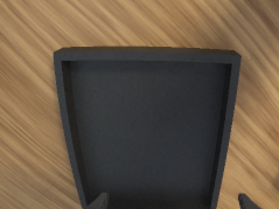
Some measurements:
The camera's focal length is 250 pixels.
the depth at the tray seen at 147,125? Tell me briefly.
The range from the camera to the tray seen at 147,125 is 219mm.

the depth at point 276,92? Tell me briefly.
The range from the camera to point 276,92 is 197mm.

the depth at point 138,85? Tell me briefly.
The range from the camera to point 138,85 is 205mm.

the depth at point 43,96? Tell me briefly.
The range from the camera to point 43,96 is 221mm.

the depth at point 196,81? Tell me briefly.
The range from the camera to point 196,81 is 198mm.

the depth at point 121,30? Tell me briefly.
The range from the camera to point 121,30 is 191mm.

